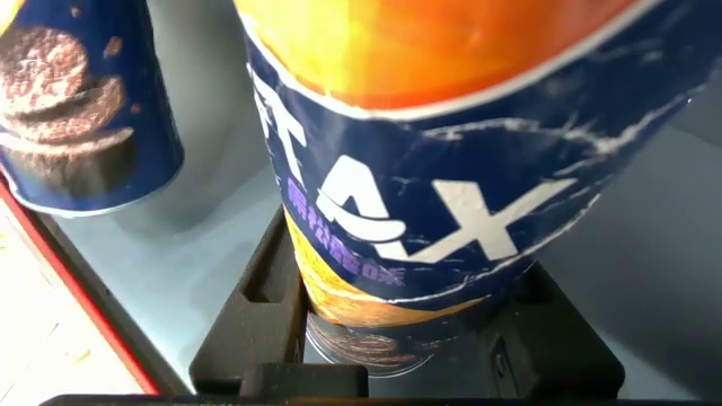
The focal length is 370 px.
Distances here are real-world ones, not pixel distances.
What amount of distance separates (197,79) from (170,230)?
10.1cm

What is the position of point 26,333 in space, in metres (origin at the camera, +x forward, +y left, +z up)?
(0.139, 0.127, -0.049)

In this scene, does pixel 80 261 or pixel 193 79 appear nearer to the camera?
pixel 80 261

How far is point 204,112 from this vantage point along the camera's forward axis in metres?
0.200

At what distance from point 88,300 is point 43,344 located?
19 mm

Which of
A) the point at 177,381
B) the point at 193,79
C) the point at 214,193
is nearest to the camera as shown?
the point at 177,381

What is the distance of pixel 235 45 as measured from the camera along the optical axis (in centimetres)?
23.1

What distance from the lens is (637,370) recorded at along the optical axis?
130 millimetres

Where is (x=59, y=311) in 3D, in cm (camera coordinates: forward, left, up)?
(14.3, 11.8, -4.3)

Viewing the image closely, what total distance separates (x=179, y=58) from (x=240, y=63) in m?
0.040

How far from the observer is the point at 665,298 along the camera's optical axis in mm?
146

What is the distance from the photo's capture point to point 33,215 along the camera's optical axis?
0.168 meters

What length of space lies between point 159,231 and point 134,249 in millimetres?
12

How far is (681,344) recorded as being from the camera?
0.441 feet

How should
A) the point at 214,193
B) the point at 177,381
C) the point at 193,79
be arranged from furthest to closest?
the point at 193,79 → the point at 214,193 → the point at 177,381

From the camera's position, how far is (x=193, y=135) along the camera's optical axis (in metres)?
0.191

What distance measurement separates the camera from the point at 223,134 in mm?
191

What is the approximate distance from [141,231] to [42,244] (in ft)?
0.145

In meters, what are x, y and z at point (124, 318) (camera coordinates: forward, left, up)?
(0.141, 0.091, -0.045)

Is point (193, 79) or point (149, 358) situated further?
point (193, 79)

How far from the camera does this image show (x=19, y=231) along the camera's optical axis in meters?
0.163

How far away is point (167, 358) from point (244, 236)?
5.3cm

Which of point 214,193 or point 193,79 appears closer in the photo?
point 214,193
